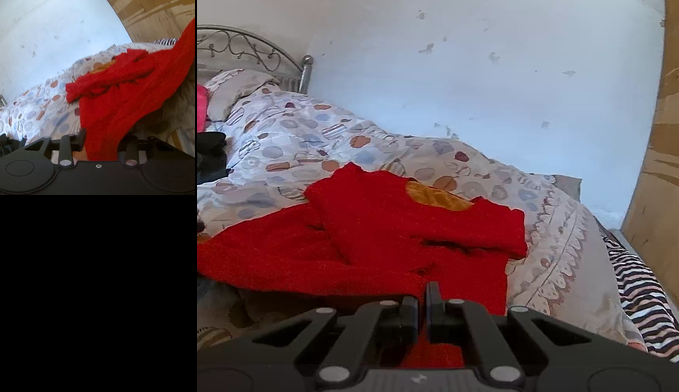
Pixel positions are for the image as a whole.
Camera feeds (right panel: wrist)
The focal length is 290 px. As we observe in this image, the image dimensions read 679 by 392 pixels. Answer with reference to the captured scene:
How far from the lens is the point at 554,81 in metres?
1.39

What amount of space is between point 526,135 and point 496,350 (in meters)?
1.55

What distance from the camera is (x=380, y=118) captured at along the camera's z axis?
1.76 m

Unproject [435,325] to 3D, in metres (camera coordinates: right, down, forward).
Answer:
(0.000, 0.043, 0.090)

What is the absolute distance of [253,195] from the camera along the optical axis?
17.89 inches

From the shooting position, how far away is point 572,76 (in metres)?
1.35

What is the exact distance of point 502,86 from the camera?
4.879 feet

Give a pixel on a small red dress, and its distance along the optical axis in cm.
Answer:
(378, 234), 38.3 cm

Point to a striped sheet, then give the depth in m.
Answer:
(653, 323), 0.390 m

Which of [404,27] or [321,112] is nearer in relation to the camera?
[321,112]

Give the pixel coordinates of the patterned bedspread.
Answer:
[291, 143]

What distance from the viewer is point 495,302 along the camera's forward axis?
27.8 centimetres

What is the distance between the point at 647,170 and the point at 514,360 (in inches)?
61.18

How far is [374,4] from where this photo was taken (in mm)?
1623

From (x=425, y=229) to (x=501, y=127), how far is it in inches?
48.83

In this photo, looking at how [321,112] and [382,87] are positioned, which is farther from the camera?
[382,87]

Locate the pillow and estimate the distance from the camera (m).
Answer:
[237,92], 0.852 m

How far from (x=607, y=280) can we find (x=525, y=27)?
1.42 metres

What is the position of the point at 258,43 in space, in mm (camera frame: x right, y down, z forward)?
(-1074, -971, 1363)

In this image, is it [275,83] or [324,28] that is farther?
[324,28]

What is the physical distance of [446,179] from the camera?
0.72 meters
